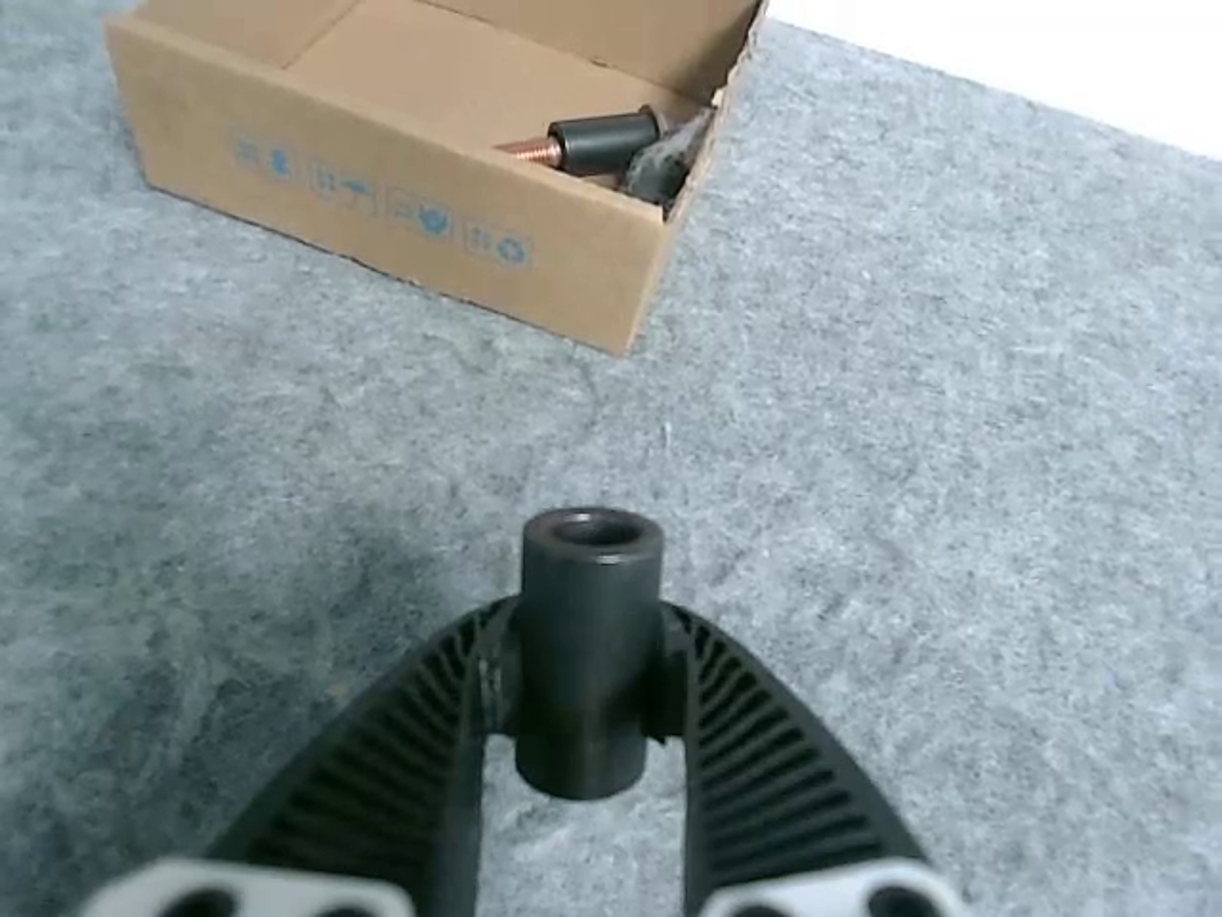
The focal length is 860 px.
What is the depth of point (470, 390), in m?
0.233
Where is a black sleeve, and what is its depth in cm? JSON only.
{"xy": [594, 575], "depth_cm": 11.1}
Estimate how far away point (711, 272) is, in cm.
28.3
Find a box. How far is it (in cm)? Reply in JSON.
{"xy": [346, 155], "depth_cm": 22.3}
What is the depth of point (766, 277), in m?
0.286
